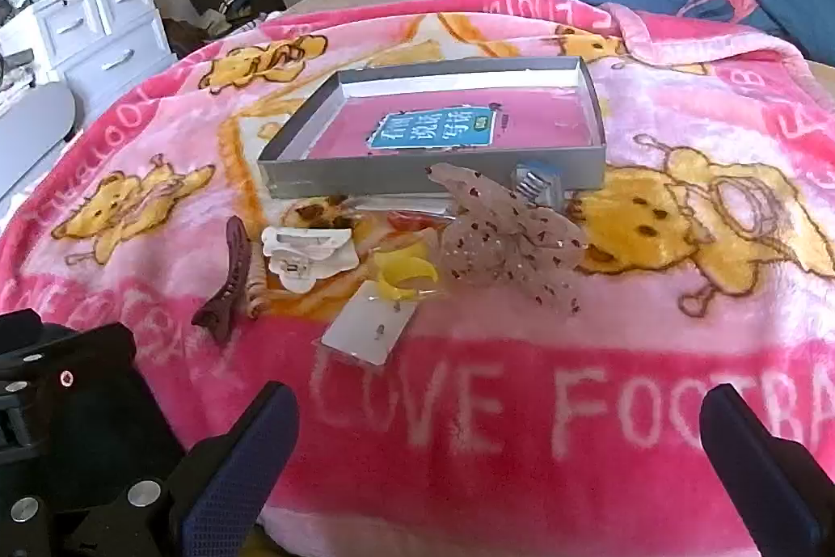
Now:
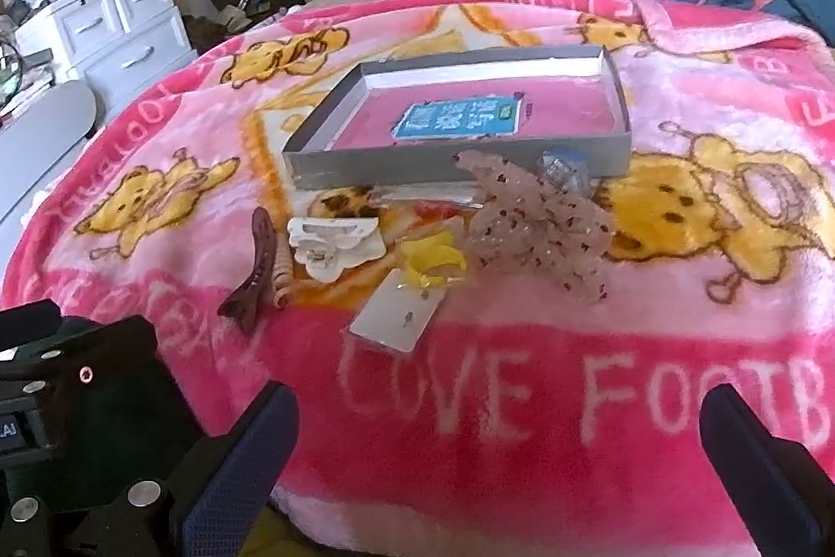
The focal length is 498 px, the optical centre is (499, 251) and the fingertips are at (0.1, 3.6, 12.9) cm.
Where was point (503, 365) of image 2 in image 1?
[475, 378]
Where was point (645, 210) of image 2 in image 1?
[619, 223]
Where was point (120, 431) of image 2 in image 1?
[99, 436]
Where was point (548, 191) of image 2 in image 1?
[520, 205]
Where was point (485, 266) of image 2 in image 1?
[457, 278]
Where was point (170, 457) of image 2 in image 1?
[152, 464]
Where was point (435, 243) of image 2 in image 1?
[407, 255]
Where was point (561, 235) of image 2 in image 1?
[533, 249]
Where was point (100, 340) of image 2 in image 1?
[80, 345]
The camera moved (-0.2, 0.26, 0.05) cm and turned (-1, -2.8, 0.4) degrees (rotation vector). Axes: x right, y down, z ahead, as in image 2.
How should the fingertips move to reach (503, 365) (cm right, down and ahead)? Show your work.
Match in image 1: (475, 378)
Lens distortion: small
With the camera's turn undone = (475, 378) rotated by (1, 2.8, -0.4) degrees = (500, 369)
Disparity in y = 369 - 365 = 4 px, too small to triangulate
Depth ≈ 26.8 cm
Right of the camera ≈ 0.2 cm
Down from the camera ≈ 6.3 cm
From the fingertips = (right, down, depth) - fingertips = (0.2, 6.3, 26.8) - (0.1, 3.6, 12.9) = (0.1, 2.7, 13.9) cm
Would the fingertips close on that exact spot? no
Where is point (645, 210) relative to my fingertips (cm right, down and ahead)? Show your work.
Match in image 1: (619, 223)
Lens distortion: small
With the camera's turn undone = (619, 223) rotated by (1, 2.8, -0.4) degrees = (645, 213)
Disparity in y = 213 - 210 = 3 px, too small to triangulate
Depth ≈ 35.7 cm
Right of the camera ≈ 10.8 cm
Down from the camera ≈ -3.0 cm
From the fingertips = (right, down, depth) - fingertips = (10.8, -3.0, 35.7) - (0.1, 3.6, 12.9) = (10.7, -6.6, 22.8) cm
Would the fingertips close on that exact spot? no
